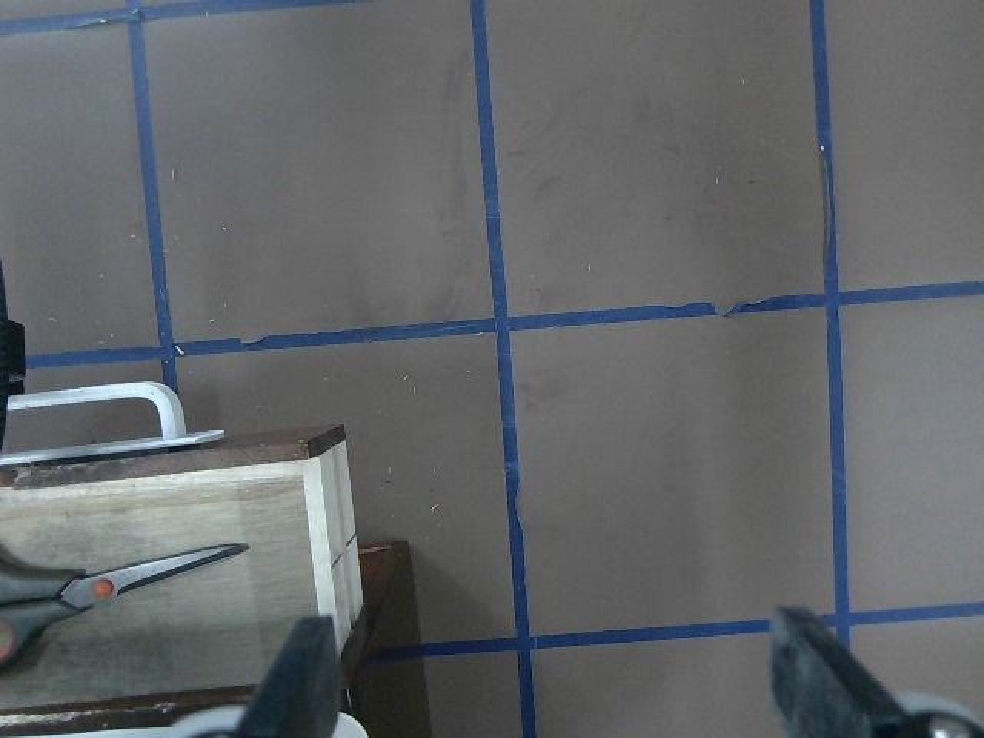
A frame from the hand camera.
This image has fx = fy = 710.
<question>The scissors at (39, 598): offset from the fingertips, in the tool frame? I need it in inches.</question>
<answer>left by 10.5 inches, down by 3.6 inches and forward by 8.7 inches</answer>
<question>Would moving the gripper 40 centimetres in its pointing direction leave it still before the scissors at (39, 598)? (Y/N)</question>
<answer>N</answer>
